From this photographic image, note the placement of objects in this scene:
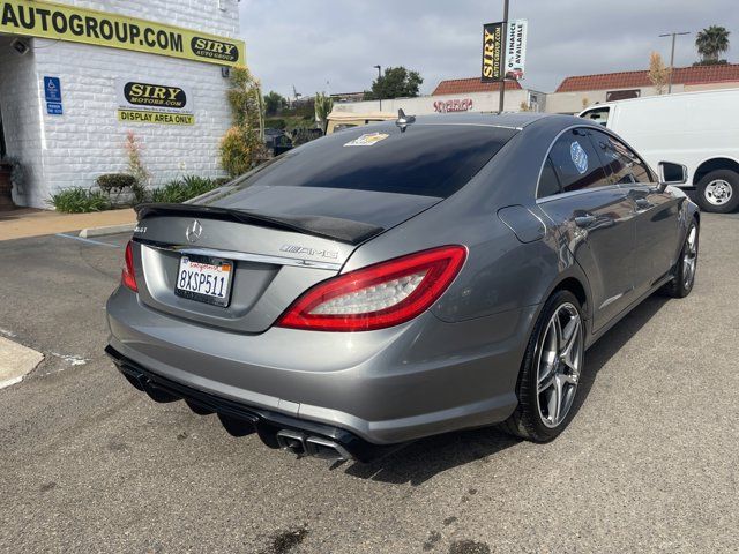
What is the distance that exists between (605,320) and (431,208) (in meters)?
1.67

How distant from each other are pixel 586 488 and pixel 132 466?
2.00m

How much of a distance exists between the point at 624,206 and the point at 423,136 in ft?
4.56

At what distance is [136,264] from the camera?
2.77 meters

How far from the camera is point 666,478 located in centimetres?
256

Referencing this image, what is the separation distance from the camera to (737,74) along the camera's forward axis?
139 feet

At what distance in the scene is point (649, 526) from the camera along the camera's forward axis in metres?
2.25

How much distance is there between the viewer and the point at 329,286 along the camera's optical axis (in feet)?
6.91

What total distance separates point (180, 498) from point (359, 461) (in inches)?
34.4

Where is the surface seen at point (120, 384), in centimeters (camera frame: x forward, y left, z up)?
(365, 151, -66)

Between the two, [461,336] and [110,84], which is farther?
[110,84]

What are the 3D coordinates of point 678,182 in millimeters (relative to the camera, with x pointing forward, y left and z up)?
(4977, -2560, 780)

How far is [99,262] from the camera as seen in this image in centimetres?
699

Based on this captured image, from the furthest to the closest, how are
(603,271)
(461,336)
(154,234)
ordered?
(603,271) > (154,234) > (461,336)

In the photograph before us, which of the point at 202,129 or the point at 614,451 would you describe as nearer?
the point at 614,451

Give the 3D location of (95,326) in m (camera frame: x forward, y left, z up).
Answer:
(4.78, 2.18, -0.39)

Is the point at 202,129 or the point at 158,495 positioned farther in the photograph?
the point at 202,129

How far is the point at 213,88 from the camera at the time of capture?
13.1 metres

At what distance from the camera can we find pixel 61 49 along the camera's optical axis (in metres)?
10.5

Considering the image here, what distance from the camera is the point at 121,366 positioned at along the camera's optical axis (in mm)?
2717

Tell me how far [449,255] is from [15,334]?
3791 millimetres

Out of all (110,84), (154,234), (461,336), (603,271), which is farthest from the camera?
(110,84)

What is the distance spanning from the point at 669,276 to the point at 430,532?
3499mm
